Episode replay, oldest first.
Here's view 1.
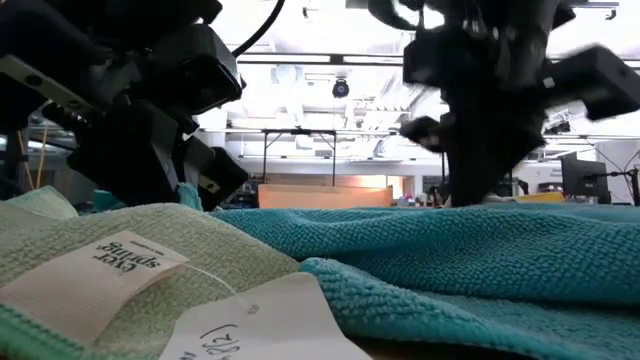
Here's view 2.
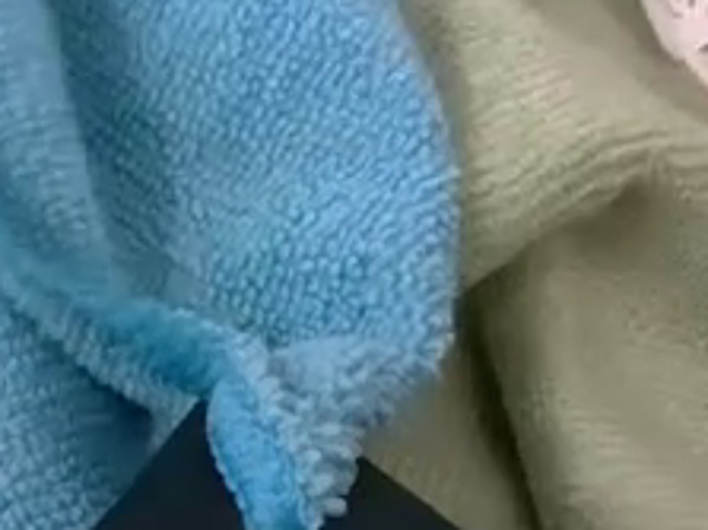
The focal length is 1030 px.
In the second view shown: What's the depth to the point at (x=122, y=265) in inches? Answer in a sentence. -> The camera is 4.5 in from the point at (x=122, y=265).
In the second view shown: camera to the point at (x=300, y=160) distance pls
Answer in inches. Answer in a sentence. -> That's 4.6 in.
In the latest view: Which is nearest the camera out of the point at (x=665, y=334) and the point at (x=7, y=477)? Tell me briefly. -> The point at (x=7, y=477).
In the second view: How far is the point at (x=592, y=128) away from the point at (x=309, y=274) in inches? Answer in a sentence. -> They're about 1.7 in apart.
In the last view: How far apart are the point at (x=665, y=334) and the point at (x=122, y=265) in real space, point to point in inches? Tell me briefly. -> Close to 3.1 in.
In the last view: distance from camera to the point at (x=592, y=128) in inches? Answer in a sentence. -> Its depth is about 5.3 in.
